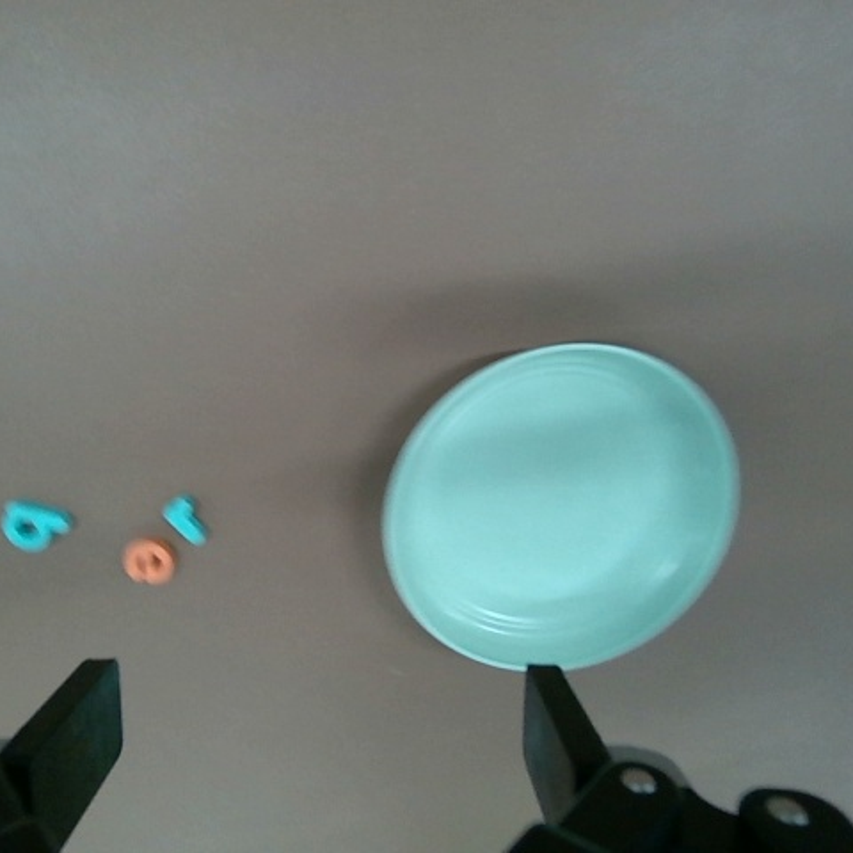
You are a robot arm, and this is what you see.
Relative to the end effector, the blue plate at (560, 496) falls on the right.
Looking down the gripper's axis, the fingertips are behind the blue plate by 234mm.
